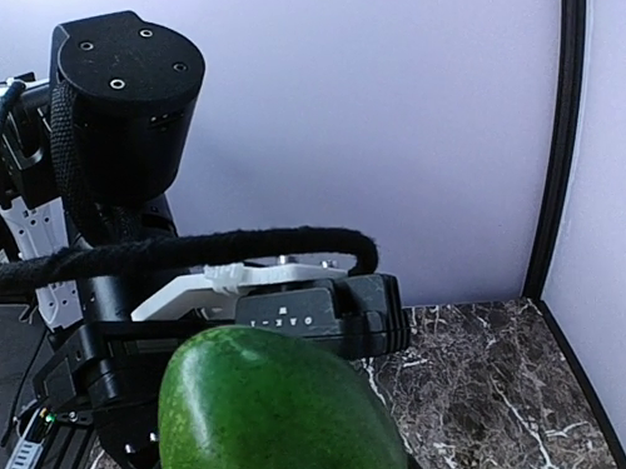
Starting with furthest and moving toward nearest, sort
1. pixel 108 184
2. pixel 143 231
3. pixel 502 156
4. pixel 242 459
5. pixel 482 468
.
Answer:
1. pixel 502 156
2. pixel 482 468
3. pixel 143 231
4. pixel 108 184
5. pixel 242 459

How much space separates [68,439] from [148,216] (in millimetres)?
500

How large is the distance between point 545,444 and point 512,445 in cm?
4.7

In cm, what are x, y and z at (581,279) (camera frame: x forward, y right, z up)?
(59.4, 43.1, -6.6)

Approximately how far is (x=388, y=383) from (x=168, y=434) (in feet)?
1.801

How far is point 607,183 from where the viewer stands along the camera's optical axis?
1.696ft

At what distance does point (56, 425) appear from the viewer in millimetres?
508

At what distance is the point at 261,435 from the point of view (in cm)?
6.9

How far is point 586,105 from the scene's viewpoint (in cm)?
55.3

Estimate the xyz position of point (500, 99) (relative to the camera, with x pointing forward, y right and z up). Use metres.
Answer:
(0.601, 0.290, 0.210)

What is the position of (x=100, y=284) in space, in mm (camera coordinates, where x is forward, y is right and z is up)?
(166, -90, -21)

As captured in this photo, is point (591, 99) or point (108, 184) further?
point (591, 99)

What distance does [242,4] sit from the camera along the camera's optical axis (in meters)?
0.532

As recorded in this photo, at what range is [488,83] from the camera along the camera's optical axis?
59.0cm

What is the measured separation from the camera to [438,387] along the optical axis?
0.563m

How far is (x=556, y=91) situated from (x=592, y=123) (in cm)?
8.4

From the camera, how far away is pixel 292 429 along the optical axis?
7.0 cm

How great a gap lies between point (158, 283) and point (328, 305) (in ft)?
0.290

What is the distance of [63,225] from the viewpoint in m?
0.457

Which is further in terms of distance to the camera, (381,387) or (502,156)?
(502,156)

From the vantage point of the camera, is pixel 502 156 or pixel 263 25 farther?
pixel 502 156

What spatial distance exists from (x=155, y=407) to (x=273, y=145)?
528 millimetres

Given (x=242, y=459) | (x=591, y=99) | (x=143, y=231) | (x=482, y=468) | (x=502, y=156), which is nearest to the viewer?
(x=242, y=459)
